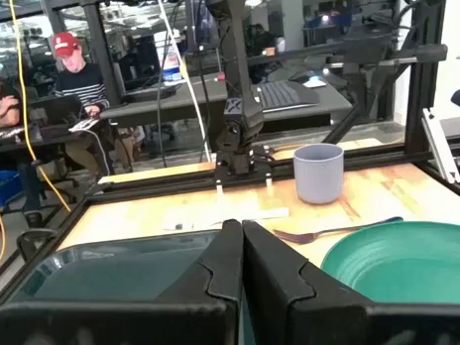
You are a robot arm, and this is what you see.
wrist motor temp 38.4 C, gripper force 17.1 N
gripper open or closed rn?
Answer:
Closed, fingers together
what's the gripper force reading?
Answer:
The gripper force reads 17.1 N.
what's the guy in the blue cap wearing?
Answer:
Cap is red; he's in a dark striped top
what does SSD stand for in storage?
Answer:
Solid-state drive
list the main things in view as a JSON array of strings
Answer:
["dark tray", "grey cup", "utensil", "green dish", "wooden tabletop", "black robot arm", "keyboard", "person in a cap", "yellow cable"]
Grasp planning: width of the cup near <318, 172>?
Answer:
8.3 cm
